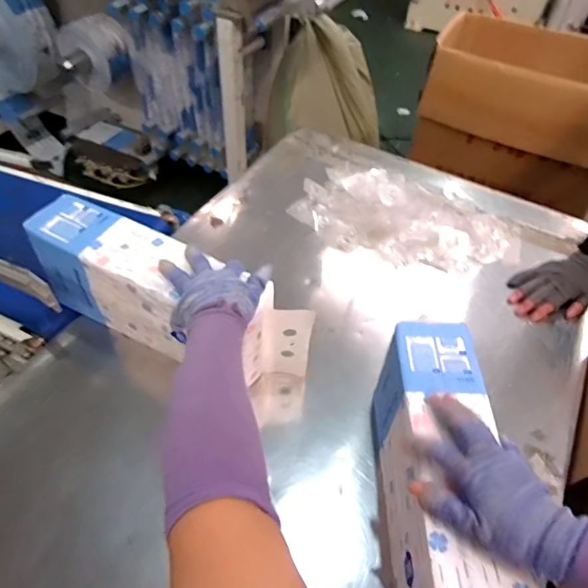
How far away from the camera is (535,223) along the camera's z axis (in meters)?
0.921

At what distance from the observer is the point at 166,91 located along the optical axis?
1.690 m

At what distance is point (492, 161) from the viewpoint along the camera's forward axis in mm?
1270

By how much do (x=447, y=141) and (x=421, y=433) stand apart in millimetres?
1070

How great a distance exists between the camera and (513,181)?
129.0 centimetres

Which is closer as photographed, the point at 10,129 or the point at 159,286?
the point at 159,286

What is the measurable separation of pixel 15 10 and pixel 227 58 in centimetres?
100.7

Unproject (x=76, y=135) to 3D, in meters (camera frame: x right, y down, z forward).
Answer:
(-0.952, -0.693, 2.010)

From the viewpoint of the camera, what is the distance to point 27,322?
26.82 inches

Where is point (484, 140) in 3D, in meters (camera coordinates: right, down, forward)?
(0.505, -0.408, 1.218)

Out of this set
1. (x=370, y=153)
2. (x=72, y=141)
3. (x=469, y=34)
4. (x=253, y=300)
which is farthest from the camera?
(x=72, y=141)

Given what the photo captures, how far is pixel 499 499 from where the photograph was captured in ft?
1.259

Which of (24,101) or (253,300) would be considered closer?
(253,300)

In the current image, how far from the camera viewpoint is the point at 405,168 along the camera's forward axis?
1015mm

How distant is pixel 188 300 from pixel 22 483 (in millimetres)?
349

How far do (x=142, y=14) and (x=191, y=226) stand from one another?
1016 millimetres

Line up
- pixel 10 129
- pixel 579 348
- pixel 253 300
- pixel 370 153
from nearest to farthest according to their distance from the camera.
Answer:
pixel 253 300, pixel 579 348, pixel 370 153, pixel 10 129

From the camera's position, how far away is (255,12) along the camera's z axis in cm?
126.2

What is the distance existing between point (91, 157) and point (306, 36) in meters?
1.043

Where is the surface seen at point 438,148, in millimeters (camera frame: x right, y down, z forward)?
(424, -428, 1354)

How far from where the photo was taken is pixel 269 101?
1745 mm

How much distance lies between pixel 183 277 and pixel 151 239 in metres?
0.096

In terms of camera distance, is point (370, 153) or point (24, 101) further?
point (24, 101)
